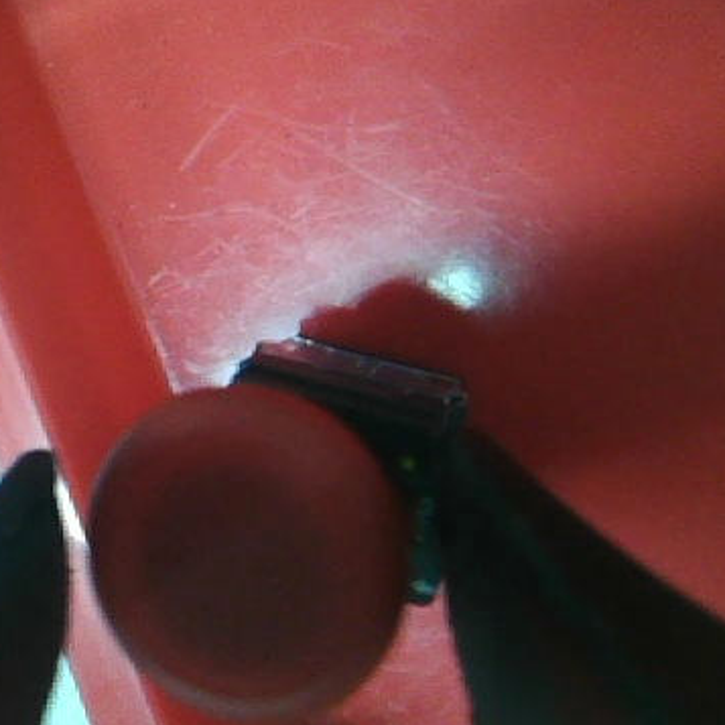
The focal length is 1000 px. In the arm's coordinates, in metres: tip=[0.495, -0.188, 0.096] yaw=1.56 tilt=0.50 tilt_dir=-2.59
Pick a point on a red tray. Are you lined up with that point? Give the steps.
Red tray: at (492, 82)
Where the gripper would land: (265, 520)
Offset right in the picture ≈ 0.025 m
Offset up in the picture ≈ 0.063 m
Picture right, in the arm's axes = (cos(yaw), sin(yaw)) = (cos(1.56), sin(1.56)) = (0.011, 1.000)
Picture up, in the arm's axes = (-sin(yaw), cos(yaw)) = (-1.000, 0.011)
Move = offset right * picture right + offset up * picture up = 0.025 * (0.011, 1.000) + 0.063 * (-1.000, 0.011) = (-0.063, 0.026) m
New position = tip + move = (0.495, -0.188) + (-0.063, 0.026) = (0.432, -0.162) m
Length of the move = sqrt((-0.063)^2 + 0.026^2) = 0.068 m
Lined up (within 0.02 m)? 0.068 >= 0.02, so no
